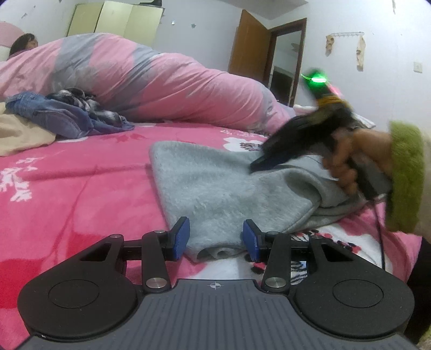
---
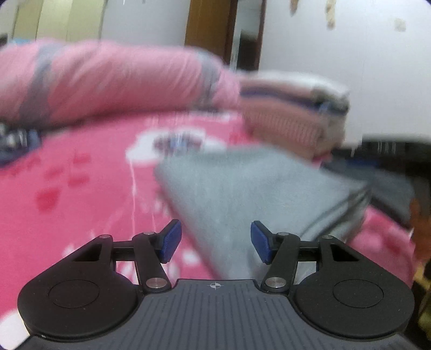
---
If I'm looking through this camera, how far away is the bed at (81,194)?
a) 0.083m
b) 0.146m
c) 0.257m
c)
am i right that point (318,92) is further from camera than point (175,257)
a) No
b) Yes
b)
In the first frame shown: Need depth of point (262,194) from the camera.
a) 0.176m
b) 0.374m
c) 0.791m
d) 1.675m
a)
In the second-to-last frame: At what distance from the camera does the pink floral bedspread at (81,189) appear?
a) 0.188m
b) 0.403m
a)
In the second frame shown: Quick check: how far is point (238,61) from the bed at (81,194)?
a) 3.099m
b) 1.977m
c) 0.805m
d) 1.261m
a)
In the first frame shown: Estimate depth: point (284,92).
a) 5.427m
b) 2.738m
b)
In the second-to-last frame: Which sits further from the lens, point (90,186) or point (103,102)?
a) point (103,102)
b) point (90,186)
a)
